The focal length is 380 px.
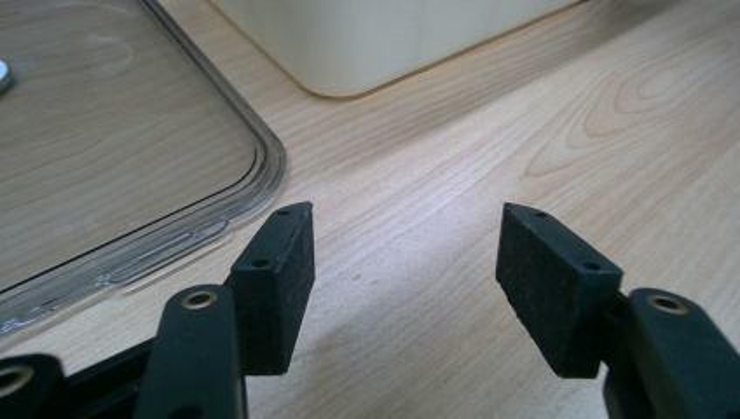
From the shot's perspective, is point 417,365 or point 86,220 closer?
point 417,365

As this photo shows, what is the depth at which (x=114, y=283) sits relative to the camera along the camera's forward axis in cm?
12.5

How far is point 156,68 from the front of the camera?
0.202 metres

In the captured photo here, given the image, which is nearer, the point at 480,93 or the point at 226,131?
the point at 226,131

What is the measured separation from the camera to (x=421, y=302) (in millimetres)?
125

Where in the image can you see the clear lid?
(131, 164)

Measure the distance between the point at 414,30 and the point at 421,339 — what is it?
14.1 centimetres

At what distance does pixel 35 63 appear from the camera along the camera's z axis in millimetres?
201

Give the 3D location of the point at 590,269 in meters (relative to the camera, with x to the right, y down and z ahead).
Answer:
(0.041, 0.011, 0.070)

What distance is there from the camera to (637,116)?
0.190m

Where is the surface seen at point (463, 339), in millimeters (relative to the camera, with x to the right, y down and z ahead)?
(30, 41, 118)

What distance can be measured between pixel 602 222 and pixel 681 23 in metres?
0.208

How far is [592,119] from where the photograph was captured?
18.8cm

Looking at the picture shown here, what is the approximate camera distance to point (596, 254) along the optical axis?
7.3 cm

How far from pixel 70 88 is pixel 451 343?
0.711 ft

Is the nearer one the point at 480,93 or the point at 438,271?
the point at 438,271

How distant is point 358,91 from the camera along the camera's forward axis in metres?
0.187

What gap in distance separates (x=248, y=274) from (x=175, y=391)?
0.024 m
